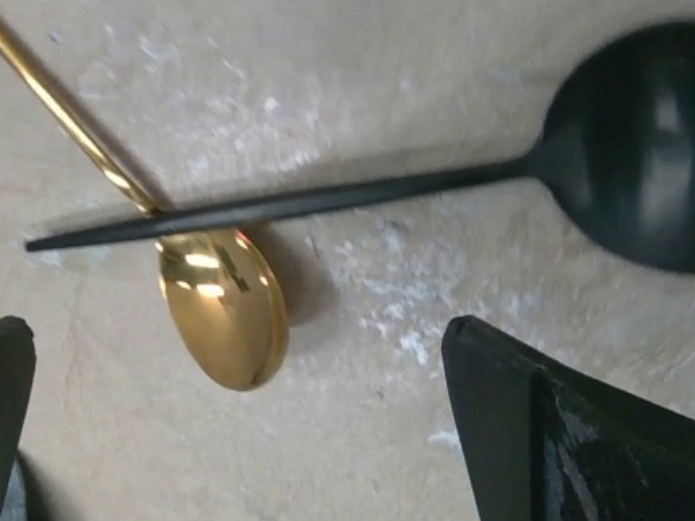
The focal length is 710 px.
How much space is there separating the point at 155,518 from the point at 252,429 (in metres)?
0.07

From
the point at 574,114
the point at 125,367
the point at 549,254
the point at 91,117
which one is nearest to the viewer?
the point at 574,114

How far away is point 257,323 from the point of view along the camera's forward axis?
7.27 inches

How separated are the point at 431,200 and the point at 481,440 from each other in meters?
0.07

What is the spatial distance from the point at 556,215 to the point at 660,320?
33 mm

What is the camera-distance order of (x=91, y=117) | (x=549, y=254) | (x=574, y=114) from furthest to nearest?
(x=91, y=117) → (x=549, y=254) → (x=574, y=114)

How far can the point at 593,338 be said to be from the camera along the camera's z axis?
0.578 feet

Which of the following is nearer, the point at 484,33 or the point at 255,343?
the point at 484,33

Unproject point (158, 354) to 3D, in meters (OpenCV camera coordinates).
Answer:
(-0.062, 0.031, 0.224)

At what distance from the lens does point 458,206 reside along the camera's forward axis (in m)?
0.18

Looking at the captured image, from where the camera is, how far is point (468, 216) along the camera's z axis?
176 millimetres

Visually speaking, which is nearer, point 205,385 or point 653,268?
point 653,268

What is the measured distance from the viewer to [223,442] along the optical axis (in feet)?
0.75

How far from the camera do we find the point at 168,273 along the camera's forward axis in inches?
7.90

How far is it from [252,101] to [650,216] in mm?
97

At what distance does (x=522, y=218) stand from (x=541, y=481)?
0.254 feet

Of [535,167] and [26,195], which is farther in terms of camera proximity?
[26,195]

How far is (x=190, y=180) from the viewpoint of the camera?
19.8 cm

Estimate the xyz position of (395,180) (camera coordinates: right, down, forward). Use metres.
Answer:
(0.011, -0.019, 0.175)

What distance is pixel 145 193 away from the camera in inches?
8.03

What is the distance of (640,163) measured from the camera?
0.478 ft

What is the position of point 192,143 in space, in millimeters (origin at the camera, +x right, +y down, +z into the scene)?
(-44, -33, 194)
